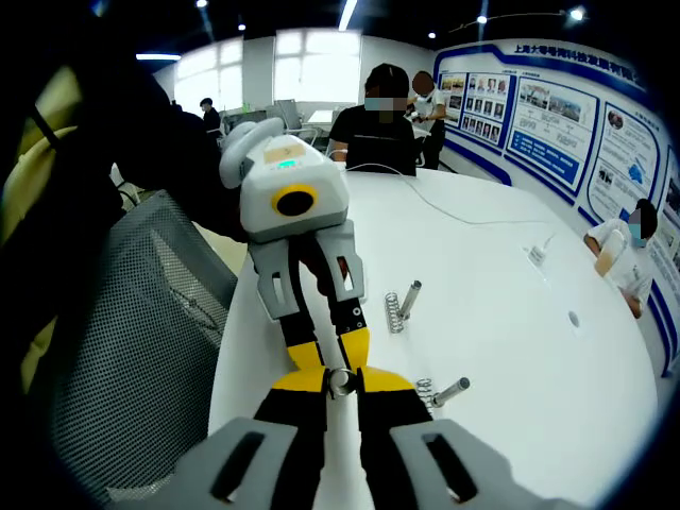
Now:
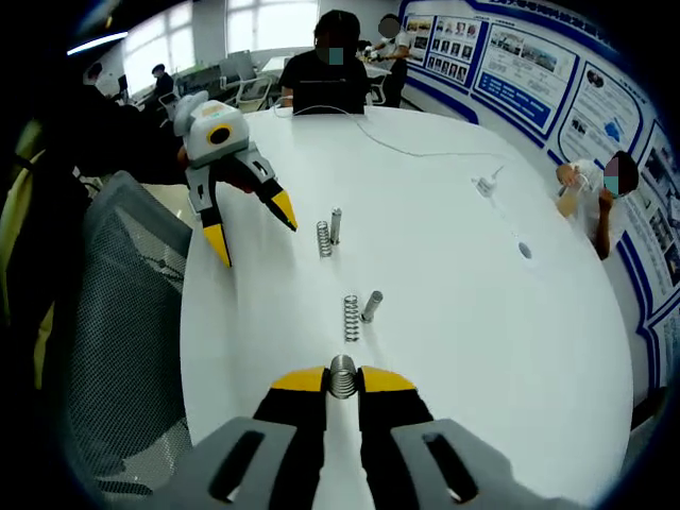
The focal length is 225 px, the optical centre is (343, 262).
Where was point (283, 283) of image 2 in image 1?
hidden
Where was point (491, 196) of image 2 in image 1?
[542, 265]
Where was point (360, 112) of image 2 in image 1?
[412, 174]
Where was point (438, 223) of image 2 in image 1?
[500, 297]
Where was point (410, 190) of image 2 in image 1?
[472, 262]
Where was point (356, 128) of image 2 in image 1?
[410, 190]
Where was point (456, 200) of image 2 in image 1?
[513, 271]
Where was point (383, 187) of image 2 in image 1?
[446, 257]
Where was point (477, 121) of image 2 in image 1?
[510, 183]
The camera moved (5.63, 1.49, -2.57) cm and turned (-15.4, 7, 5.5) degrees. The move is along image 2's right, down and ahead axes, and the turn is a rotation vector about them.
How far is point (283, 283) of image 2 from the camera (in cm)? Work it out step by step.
In image 1: hidden, so can't triangulate
Depth ~ 26.7 cm
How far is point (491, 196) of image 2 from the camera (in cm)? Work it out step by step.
In image 1: (542, 265)
Lens distortion: too large to triangulate
Depth ~ 42.8 cm
